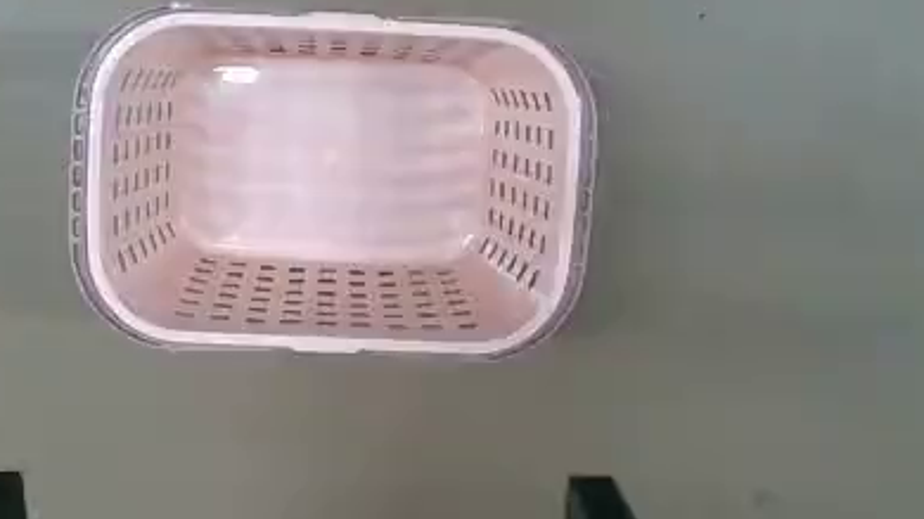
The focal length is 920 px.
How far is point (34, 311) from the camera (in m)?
0.714
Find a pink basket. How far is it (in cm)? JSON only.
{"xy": [306, 183], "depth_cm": 70.1}
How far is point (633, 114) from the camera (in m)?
0.707
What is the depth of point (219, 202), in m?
0.702
